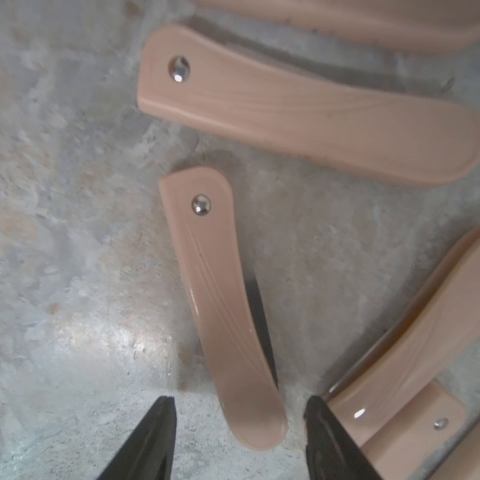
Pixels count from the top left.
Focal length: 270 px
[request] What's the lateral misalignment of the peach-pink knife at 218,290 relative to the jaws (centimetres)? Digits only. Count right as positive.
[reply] -0.7
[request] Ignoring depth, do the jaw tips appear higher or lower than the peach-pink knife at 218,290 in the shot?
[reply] lower
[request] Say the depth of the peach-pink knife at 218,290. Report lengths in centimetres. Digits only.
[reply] 8.9
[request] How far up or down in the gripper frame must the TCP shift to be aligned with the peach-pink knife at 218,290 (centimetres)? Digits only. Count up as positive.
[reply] 3.8
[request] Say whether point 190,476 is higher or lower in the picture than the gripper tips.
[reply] lower
